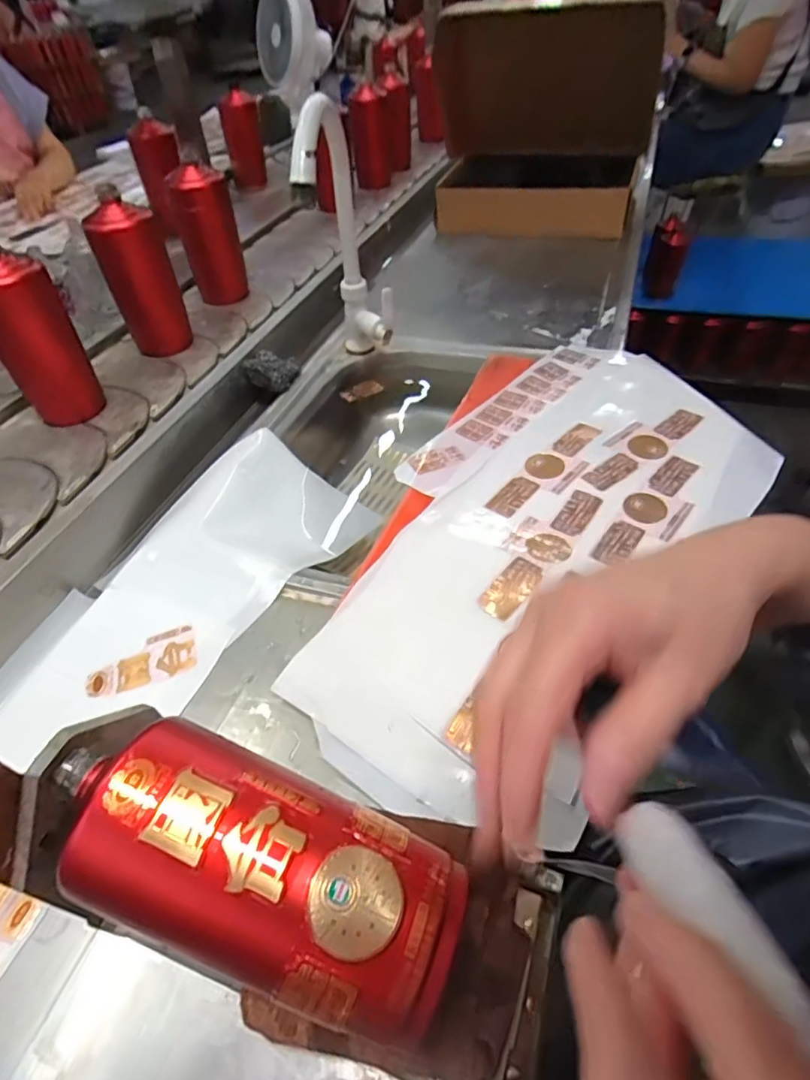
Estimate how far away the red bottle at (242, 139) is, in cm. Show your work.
Edge pixels: (235, 87), (251, 189)
Real size ≈ 22.9 cm
Size in pixels = sqrt((251 - 235)^2 + (189 - 87)^2) = 103 px
Focal length ≈ 550 px
Depth = focal length * real size / size in pixels = 550 * 22.9 / 103 = 122.3 cm
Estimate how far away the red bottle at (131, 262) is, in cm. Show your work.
Edge pixels: (108, 188), (183, 351)
Real size ≈ 23.3 cm
Size in pixels = sqrt((183 - 108)^2 + (351 - 188)^2) = 179 px
Depth = focal length * real size / size in pixels = 550 * 23.3 / 179 = 71.6 cm
